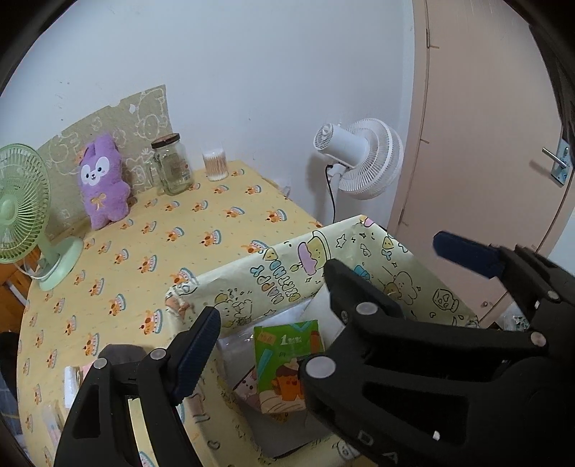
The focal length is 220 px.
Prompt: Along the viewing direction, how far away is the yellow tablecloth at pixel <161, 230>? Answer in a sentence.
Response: It's about 37.0 cm away.

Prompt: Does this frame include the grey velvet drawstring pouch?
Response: No.

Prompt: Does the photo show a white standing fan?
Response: Yes.

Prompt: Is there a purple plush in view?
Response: Yes.

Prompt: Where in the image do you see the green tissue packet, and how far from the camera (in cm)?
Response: <287, 345>, 15.5 cm

